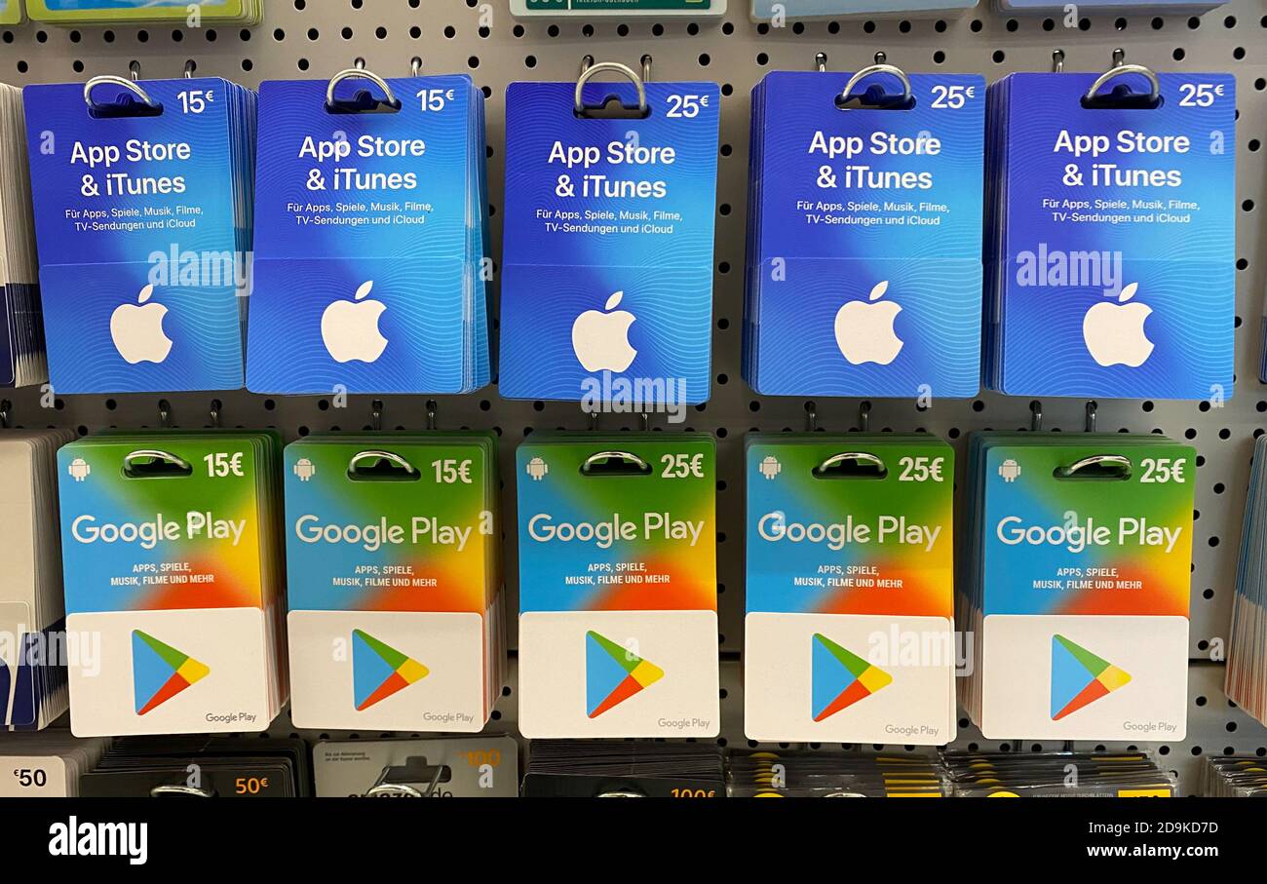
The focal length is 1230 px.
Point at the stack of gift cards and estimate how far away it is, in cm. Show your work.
Location: (1111, 235)
Endpoints: (1109, 394), (1114, 70)
Span in pixels = sqrt((1114 - 1109)^2 + (394 - 70)^2) = 324 px
Actual span ≈ 13.0 cm
Distance from the camera = focal length * actual span / span in pixels = 1230 * 13.0 / 324 = 49.4 cm
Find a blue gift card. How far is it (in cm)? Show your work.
Location: (608, 241)
Endpoints: (600, 401), (619, 84)
Span in pixels = sqrt((619 - 600)^2 + (401 - 84)^2) = 318 px
Actual span ≈ 12.8 cm
Distance from the camera = focal length * actual span / span in pixels = 1230 * 12.8 / 318 = 49.5 cm
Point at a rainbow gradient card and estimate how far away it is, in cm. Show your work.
Location: (850, 588)
Endpoints: (848, 436), (850, 740)
Span in pixels = sqrt((850 - 848)^2 + (740 - 436)^2) = 304 px
Actual span ≈ 13.0 cm
Distance from the camera = focal length * actual span / span in pixels = 1230 * 13.0 / 304 = 52.6 cm
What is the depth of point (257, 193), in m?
0.50
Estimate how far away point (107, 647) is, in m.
0.53
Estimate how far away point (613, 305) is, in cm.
49.2
